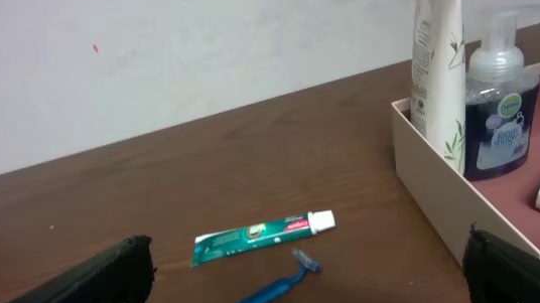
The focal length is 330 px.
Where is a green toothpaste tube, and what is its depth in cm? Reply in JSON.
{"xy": [217, 245], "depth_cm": 32.2}
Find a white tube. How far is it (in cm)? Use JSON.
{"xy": [438, 42], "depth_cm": 23.5}
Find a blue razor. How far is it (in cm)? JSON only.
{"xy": [280, 285], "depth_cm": 27.7}
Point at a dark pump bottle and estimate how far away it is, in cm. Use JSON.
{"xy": [502, 91], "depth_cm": 28.2}
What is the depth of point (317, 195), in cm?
36.7
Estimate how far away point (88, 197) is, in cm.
45.9
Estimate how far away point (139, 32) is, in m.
0.521
